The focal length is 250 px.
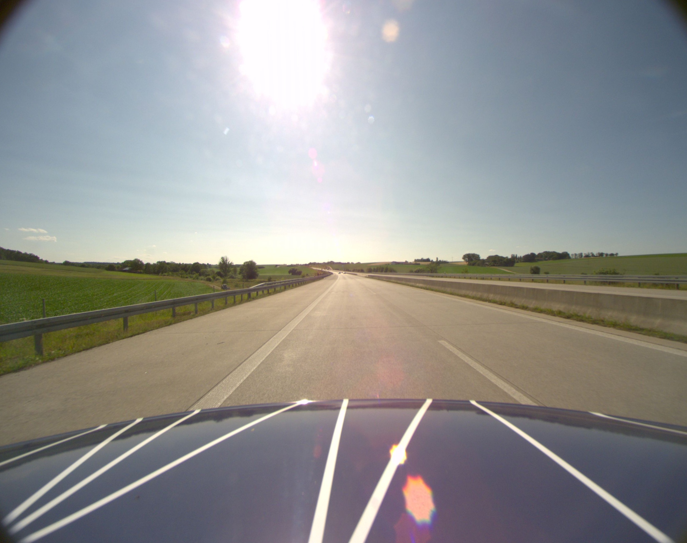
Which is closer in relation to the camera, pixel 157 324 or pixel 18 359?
pixel 18 359

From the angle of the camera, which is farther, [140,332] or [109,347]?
[140,332]

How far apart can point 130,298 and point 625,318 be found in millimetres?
84436

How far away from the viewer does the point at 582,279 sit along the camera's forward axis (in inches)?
851

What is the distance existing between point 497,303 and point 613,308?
177 inches

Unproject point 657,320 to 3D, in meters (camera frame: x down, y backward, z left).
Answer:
(1.08, -5.27, -6.83)

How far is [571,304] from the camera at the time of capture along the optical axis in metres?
7.30

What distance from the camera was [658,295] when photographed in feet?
44.0

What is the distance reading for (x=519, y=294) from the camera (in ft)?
31.4

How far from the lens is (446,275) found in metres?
51.5

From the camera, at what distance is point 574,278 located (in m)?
22.3

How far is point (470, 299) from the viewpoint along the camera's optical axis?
42.0 feet

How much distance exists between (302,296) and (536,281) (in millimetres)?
26038

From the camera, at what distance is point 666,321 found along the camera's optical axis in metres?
5.12

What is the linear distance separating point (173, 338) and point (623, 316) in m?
11.6

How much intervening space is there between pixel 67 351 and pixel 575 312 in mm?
13413

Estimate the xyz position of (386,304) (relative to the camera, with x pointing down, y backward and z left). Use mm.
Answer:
(1659, -12294, -2162)

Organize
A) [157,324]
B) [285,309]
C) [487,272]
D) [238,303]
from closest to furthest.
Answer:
[157,324] → [285,309] → [238,303] → [487,272]

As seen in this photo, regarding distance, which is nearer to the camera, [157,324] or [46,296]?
[157,324]

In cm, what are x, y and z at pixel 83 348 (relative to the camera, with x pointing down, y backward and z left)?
(190, -609, 637)

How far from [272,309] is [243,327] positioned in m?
3.98

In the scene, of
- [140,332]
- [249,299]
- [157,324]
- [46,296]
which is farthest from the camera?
[46,296]

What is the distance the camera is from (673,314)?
502 cm
